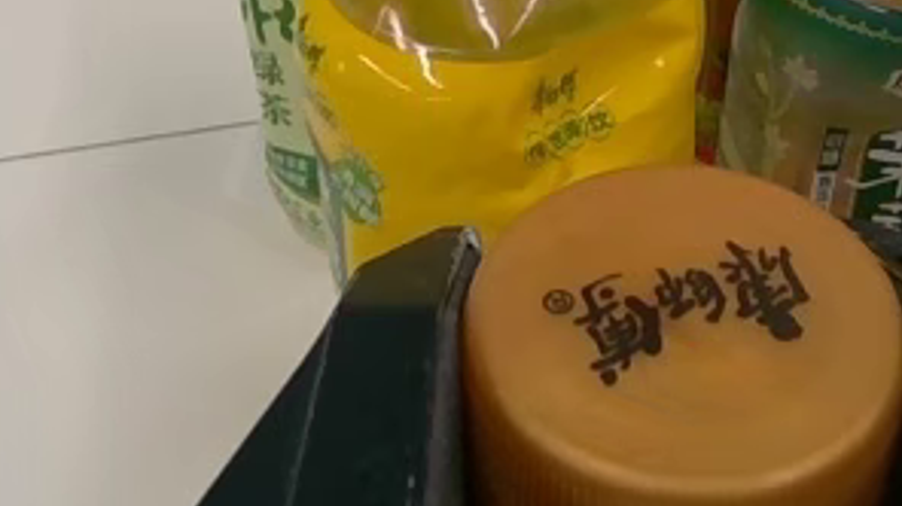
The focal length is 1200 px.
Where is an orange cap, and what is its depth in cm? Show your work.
Position in the image: (687, 342)
Endpoints: (467, 414), (900, 414)
Apparent span = 900 - 467 = 433 px
True span: about 2.6 cm
Depth = focal length * true span / apparent span = 1200 * 2.6 / 433 = 7.2 cm
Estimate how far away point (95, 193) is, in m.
0.287
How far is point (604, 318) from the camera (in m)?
0.077
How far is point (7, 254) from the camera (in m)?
0.273
